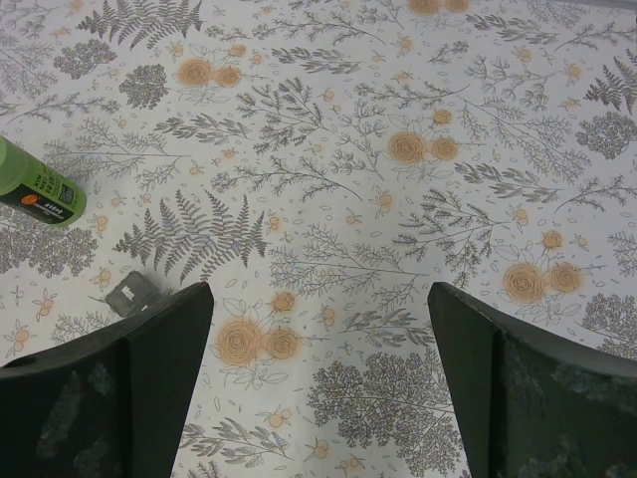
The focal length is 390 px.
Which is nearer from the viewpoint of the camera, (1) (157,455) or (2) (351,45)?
(1) (157,455)

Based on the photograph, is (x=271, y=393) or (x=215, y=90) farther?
(x=215, y=90)

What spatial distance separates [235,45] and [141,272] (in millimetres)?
289

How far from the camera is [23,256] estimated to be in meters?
0.40

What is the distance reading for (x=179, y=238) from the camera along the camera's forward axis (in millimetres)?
400

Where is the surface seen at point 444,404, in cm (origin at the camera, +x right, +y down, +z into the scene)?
(11.0, 14.5, 34.9)

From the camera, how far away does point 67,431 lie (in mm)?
67

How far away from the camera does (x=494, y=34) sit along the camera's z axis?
461 millimetres

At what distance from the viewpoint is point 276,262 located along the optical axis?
390 millimetres

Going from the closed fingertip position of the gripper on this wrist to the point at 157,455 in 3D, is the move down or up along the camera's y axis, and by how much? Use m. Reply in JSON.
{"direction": "down", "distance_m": 0.037}

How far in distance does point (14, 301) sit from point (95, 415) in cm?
40.7

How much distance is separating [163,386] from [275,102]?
39.1 cm

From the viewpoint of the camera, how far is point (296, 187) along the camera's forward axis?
16.22 inches

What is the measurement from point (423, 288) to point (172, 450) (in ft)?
0.99

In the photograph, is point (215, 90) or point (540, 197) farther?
point (215, 90)

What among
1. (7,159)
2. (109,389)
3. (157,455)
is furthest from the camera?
(7,159)

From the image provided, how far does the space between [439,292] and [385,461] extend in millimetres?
262

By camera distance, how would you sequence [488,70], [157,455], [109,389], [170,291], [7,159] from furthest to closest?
[488,70] → [170,291] → [7,159] → [157,455] → [109,389]

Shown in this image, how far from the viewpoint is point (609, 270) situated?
37.9cm

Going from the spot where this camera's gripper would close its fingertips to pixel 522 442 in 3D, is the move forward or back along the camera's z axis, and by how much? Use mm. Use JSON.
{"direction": "back", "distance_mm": 67}

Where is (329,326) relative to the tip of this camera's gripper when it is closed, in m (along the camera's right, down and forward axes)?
(0.009, 0.059, 0.222)

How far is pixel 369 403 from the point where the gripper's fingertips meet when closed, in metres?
0.24

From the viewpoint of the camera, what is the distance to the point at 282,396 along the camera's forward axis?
1.163ft

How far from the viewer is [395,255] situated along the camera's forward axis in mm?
389

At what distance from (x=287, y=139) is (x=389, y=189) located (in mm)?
125

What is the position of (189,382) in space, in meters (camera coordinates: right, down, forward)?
(-0.044, 0.046, 0.127)

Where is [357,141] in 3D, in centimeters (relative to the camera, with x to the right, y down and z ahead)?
(3.9, -11.0, 42.5)
